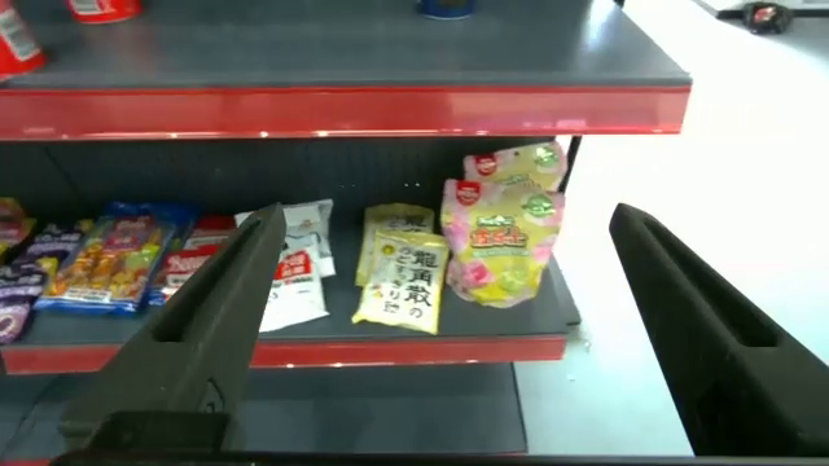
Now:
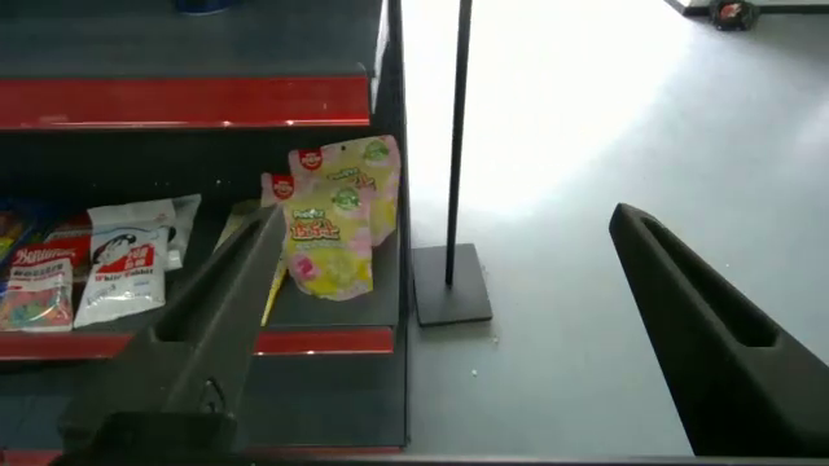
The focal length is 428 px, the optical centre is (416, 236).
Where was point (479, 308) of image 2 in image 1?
[571, 312]
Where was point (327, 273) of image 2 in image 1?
[499, 281]
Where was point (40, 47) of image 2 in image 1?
[320, 52]
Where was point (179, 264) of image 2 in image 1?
[332, 272]
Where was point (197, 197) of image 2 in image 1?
[329, 202]
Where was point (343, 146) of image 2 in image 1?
[517, 152]
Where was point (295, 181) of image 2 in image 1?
[482, 188]
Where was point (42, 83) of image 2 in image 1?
[363, 90]
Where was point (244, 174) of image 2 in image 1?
[382, 178]
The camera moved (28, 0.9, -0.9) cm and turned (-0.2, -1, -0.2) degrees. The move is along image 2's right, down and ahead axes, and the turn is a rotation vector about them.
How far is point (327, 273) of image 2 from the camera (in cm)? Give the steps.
In image 1: (499, 281)
Lens distortion: small
Corrected for the turn = (499, 281) rotated by (0.2, 1, 0.2) degrees = (507, 280)
Parallax in x = 507 - 327 = 180 px
Pixels from centre = 507 - 416 = 91 px
Depth = (focal length · move right - pixels from centre · move ahead) / parallax = (428 · 28 - 91 · (-0.9)) / 180 = (11984 - (-81.9)) / 180 = 12065.9 / 180 = 67.0 cm
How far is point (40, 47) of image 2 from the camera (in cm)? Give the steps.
In image 1: (320, 52)
Lens distortion: small
Corrected for the turn = (320, 52) rotated by (0.2, 1, 0.2) degrees = (328, 51)
Parallax in x = 328 - 40 = 288 px
Pixels from centre = 328 - 416 = -88 px
Depth = (focal length · move right - pixels from centre · move ahead) / parallax = (428 · 28 - (-88) · (-0.9)) / 288 = (11984 - 79.2) / 288 = 11904.8 / 288 = 41.3 cm
